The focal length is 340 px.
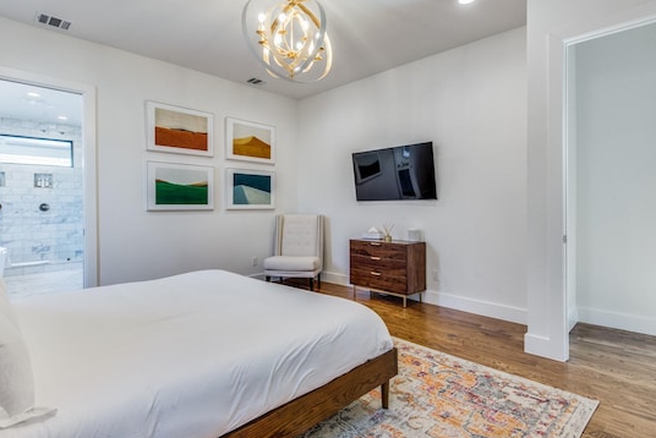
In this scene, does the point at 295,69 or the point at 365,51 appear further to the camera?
the point at 365,51

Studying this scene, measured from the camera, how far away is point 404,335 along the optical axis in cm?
311

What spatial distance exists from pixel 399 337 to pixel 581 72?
3121 millimetres

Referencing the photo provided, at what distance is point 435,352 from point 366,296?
5.58 ft

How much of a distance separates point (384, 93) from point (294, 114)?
164cm

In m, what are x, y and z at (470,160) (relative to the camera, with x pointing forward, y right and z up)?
(3.74, 1.51, 0.63)

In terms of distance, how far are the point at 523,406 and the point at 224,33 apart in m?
3.80

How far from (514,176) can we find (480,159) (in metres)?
0.38

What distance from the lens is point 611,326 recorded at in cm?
338

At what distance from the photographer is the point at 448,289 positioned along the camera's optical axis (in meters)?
3.96

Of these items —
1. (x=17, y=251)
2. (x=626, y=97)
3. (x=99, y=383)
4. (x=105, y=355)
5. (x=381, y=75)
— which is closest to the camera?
(x=99, y=383)

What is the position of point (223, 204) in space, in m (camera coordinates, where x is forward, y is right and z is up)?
(4.53, -1.43, 0.20)

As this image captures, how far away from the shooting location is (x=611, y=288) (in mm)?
3388

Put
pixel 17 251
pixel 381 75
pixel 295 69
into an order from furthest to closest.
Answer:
pixel 17 251, pixel 381 75, pixel 295 69

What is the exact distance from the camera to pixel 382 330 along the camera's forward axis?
1961 mm

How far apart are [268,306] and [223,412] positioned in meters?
0.74

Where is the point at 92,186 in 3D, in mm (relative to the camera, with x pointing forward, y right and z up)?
(3339, -2420, 335)

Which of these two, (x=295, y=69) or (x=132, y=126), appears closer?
(x=295, y=69)

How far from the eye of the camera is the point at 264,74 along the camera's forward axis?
4321mm

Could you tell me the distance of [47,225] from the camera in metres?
6.23

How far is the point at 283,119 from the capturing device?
5.26 metres

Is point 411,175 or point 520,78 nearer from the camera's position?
point 520,78

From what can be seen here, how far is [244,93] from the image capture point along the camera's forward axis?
4.71m
